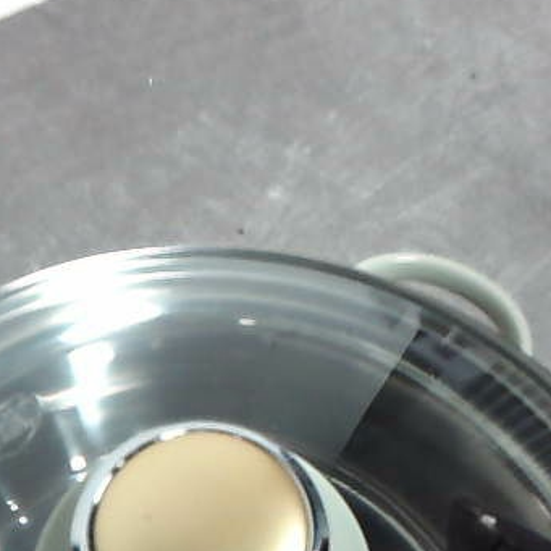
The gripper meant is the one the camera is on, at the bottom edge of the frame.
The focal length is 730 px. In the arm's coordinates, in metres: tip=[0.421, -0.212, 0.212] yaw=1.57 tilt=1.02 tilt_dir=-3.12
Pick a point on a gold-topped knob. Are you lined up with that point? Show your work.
Gold-topped knob: pixel (199, 546)
Spot straight below the gripper: (202, 525)
Offset right in the picture ≈ -0.001 m
Offset up in the picture ≈ -0.004 m
Picture right, in the arm's axes = (cos(yaw), sin(yaw)) = (cos(1.57), sin(1.57)) = (0.001, 1.000)
Picture up, in the arm's axes = (-sin(yaw), cos(yaw)) = (-1.000, 0.001)
Move = offset right × picture right + offset up × picture up = -0.001 × (0.001, 1.000) + (-0.004) × (-1.000, 0.001) = (0.004, -0.001) m
Goal = tip + move = (0.421, -0.212) + (0.004, -0.001) = (0.425, -0.213) m
Length of the move = √(0.004² + (-0.001)²) = 0.004 m
Lined up (within 0.02 m)? 0.004 < 0.02, so yes
